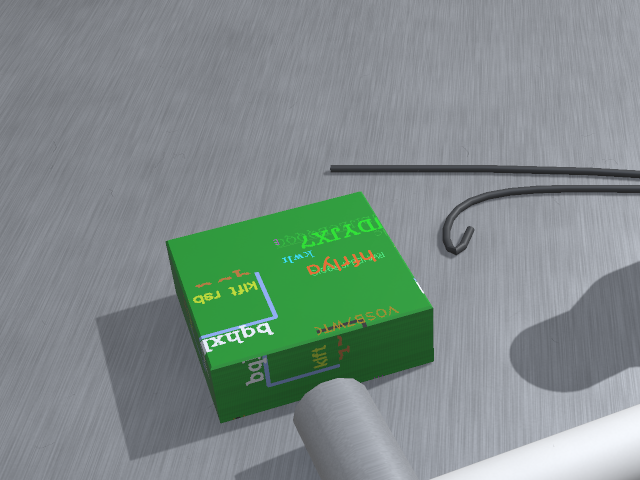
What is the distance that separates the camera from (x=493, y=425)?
370 mm

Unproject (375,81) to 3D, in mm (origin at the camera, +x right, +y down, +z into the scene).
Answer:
(28, -79, 548)

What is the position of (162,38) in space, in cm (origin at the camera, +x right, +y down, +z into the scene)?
(-8.6, -11.0, 59.9)

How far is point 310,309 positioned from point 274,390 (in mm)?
30

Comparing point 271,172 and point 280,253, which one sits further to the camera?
point 271,172

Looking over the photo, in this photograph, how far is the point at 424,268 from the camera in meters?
0.43

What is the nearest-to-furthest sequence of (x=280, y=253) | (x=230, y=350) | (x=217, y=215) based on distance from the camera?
(x=230, y=350), (x=280, y=253), (x=217, y=215)

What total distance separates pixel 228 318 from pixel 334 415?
0.191 ft

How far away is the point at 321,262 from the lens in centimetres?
39.9

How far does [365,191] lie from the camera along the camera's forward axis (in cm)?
47.7

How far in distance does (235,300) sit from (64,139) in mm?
183

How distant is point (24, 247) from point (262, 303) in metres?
0.13

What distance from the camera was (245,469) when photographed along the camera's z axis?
36.3 cm

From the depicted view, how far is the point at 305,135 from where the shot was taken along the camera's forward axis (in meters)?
0.52

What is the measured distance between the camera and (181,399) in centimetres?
38.9

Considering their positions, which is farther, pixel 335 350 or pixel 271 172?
pixel 271 172

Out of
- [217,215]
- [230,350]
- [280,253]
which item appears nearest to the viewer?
[230,350]

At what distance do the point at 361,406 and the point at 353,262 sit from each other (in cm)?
6.8

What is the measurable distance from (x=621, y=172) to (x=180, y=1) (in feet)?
0.94

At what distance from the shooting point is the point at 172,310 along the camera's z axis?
0.43m

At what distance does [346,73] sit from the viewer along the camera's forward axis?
21.90 inches

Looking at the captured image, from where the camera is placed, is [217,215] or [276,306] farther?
[217,215]

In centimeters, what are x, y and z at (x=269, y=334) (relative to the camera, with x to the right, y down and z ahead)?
(-1.7, 3.2, 37.2)
